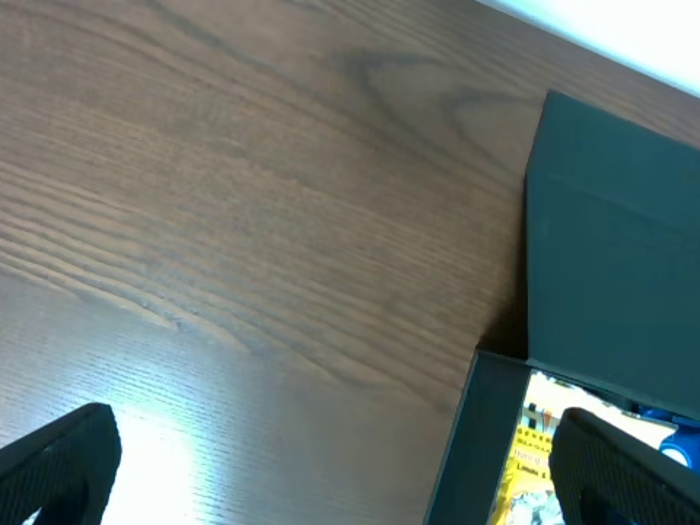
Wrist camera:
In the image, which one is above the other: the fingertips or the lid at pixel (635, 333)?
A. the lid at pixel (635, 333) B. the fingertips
A
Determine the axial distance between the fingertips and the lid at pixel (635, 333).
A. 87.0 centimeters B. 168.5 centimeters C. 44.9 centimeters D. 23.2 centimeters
D
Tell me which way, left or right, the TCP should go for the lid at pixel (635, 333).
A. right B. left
A
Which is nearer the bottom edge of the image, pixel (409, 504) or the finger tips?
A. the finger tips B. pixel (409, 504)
B
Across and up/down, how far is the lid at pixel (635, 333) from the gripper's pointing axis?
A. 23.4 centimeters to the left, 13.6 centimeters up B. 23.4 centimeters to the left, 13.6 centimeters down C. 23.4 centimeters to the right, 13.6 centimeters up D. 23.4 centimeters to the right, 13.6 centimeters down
D
